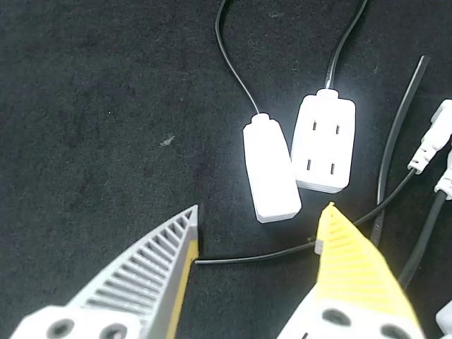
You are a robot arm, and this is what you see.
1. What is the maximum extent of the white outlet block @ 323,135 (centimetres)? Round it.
6 cm
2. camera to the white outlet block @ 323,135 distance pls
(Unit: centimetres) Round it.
16 cm
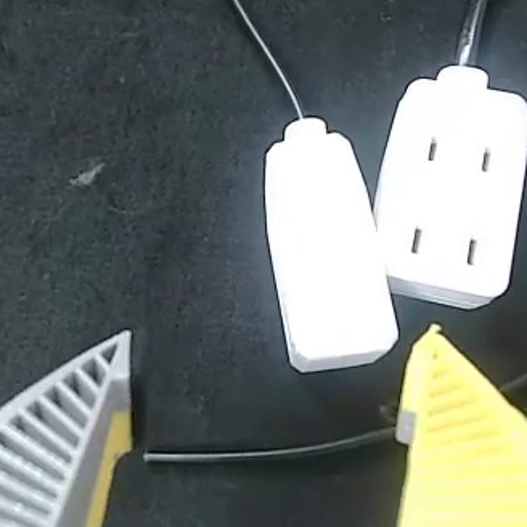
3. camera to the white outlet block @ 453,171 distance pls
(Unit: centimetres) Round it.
16 cm
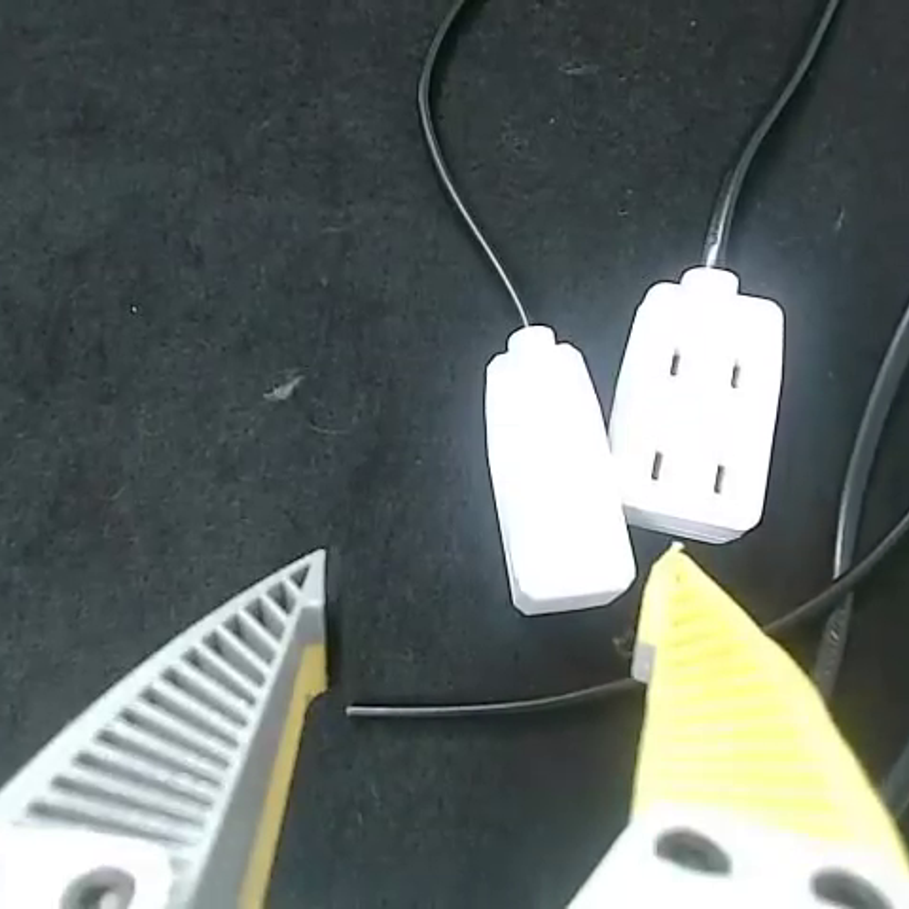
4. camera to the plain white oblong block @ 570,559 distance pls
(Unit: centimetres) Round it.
15 cm
